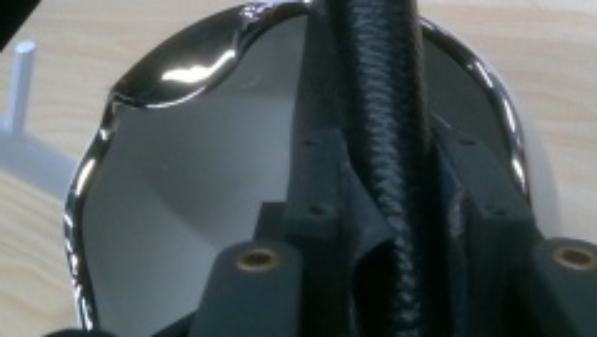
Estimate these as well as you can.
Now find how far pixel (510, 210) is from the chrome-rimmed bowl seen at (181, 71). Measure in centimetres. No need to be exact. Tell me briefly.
Roughly 10 cm in a straight line.
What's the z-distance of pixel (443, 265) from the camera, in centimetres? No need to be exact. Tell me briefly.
Around 9 cm.
